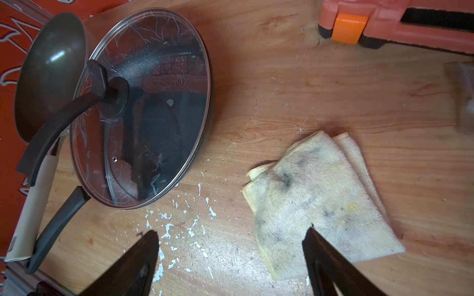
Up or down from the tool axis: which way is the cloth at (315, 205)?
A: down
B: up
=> A: down
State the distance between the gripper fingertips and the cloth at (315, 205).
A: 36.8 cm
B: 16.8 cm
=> B: 16.8 cm
